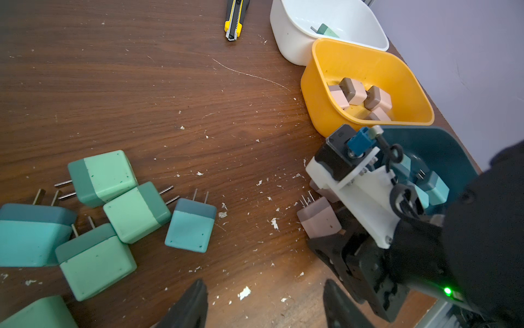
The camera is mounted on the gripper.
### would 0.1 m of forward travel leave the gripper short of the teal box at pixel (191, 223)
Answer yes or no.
No.

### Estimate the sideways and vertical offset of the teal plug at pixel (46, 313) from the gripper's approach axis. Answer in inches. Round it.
Aligning the claw with the teal plug at pixel (46, 313) in the gripper frame takes 6 in to the left and 2 in down.

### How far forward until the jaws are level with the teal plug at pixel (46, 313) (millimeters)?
Roughly 17 mm ahead of the tips.

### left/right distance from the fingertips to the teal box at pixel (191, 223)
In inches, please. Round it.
3 in to the left.

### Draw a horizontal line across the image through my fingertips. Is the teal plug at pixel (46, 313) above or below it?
In the image, the teal plug at pixel (46, 313) is below the fingertips.

